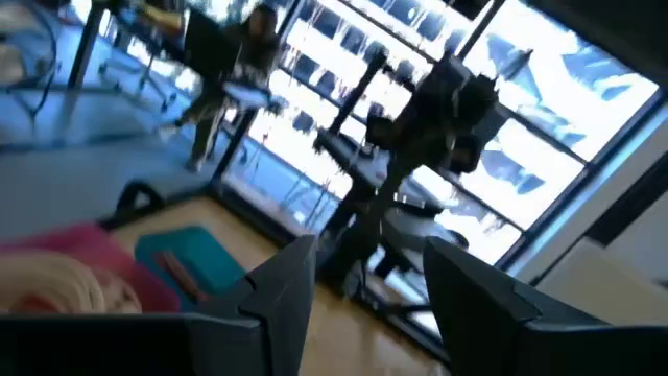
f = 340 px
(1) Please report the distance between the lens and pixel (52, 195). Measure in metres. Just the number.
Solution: 1.673
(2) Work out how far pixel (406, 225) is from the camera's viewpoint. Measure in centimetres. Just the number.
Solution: 116.8
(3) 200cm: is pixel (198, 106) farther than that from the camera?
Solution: Yes.
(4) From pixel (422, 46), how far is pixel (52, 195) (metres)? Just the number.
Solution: 2.919
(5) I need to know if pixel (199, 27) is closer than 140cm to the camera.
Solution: No.
